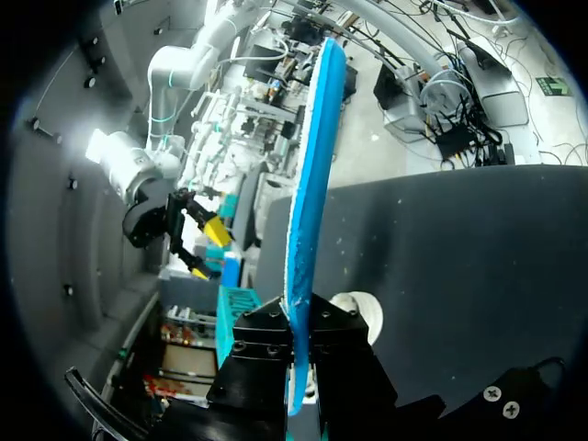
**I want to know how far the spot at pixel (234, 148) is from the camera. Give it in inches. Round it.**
176

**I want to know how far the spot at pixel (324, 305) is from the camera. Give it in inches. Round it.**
4

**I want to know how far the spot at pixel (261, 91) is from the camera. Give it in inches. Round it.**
128

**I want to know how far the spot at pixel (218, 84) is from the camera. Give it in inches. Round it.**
152

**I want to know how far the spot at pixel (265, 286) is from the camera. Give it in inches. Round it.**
27

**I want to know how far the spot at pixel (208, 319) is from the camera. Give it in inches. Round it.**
141

